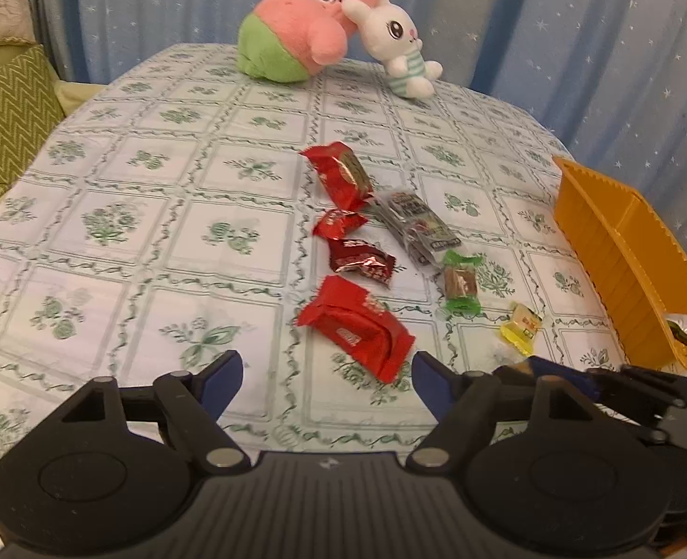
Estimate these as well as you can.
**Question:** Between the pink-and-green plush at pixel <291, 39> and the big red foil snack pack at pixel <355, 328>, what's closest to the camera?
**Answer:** the big red foil snack pack

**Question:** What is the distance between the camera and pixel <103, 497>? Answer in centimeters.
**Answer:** 4 cm

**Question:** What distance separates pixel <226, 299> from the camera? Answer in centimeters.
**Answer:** 20 cm

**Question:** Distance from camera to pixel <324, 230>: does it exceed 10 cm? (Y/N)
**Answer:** Y

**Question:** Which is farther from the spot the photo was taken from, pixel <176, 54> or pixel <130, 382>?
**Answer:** pixel <176, 54>

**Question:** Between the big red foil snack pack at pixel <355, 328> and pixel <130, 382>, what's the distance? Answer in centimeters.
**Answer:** 13 cm

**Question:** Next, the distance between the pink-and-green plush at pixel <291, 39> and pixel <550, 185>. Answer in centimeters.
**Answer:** 39 cm

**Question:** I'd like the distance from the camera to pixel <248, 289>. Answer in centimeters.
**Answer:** 21 cm

